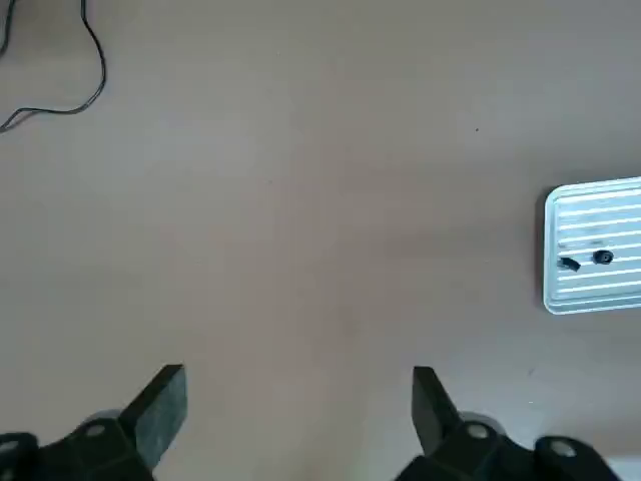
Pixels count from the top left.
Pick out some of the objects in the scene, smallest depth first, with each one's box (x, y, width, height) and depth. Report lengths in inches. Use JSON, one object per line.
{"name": "light blue tray", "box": [543, 177, 98, 137], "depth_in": 22.5}
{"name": "small black part", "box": [593, 250, 21, 15], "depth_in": 22.7}
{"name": "small black part", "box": [560, 258, 21, 14], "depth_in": 22.8}

